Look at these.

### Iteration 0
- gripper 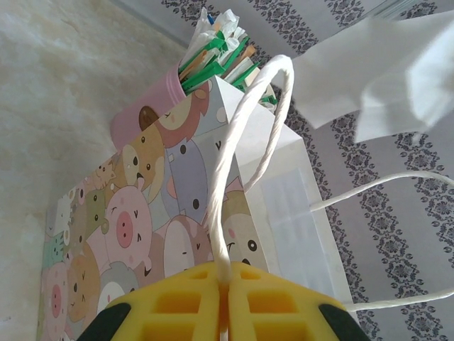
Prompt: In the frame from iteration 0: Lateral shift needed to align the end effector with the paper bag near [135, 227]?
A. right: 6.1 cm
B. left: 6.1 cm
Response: B. left: 6.1 cm


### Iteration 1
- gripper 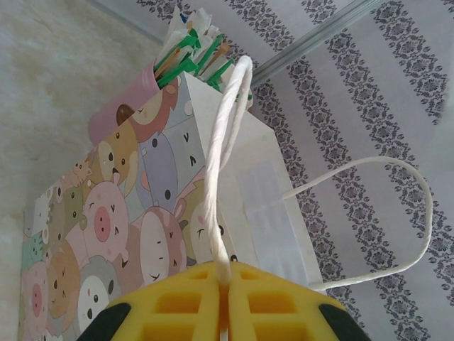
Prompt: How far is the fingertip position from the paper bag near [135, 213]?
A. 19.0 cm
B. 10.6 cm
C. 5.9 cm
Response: B. 10.6 cm

